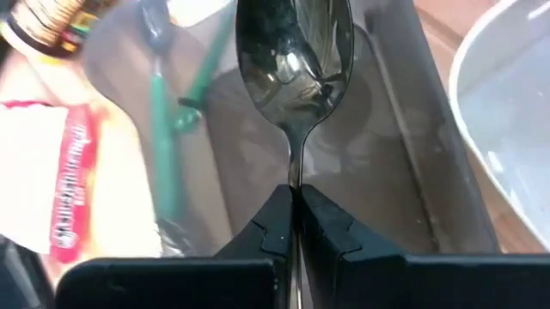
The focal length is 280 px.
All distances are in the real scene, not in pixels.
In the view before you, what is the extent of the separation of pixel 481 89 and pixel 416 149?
4.1 cm

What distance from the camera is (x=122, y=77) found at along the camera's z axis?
0.24m

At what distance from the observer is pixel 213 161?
0.20 metres

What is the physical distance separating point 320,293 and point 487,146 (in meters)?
0.12

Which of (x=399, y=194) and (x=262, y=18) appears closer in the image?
(x=262, y=18)

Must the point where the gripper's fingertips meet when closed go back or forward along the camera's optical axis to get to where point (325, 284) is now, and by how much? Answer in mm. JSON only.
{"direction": "back", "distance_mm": 38}

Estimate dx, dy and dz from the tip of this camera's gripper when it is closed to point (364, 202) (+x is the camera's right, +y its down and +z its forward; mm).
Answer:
(41, 10, 49)

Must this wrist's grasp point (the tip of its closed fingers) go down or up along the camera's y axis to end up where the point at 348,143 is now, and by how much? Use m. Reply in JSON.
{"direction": "up", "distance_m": 0.024}

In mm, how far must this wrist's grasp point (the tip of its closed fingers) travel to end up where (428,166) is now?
80

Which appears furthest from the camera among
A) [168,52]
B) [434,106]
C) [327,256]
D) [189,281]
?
[168,52]

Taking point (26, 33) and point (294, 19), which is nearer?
point (294, 19)

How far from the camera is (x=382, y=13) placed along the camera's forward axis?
6.17 inches

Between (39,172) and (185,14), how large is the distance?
179 millimetres

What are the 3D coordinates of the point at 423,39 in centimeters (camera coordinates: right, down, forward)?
(8.0, -6.0, 14.8)

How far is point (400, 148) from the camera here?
0.15m

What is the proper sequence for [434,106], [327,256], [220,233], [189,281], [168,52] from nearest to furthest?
[189,281], [327,256], [434,106], [220,233], [168,52]

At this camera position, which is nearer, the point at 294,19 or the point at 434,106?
the point at 294,19

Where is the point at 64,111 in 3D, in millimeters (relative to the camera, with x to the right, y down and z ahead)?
(-174, -35, 232)

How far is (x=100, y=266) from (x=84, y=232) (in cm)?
26.6

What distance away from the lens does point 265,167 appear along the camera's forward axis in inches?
7.23

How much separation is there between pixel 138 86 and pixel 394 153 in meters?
0.20

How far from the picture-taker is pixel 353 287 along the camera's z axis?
0.05 meters

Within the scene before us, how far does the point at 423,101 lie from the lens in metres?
0.15

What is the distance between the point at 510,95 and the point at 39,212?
33.6 cm

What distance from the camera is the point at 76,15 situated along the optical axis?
9.07 inches

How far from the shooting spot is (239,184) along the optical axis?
192 millimetres

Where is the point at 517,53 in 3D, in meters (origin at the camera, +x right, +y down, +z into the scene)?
(0.114, -0.046, 0.129)
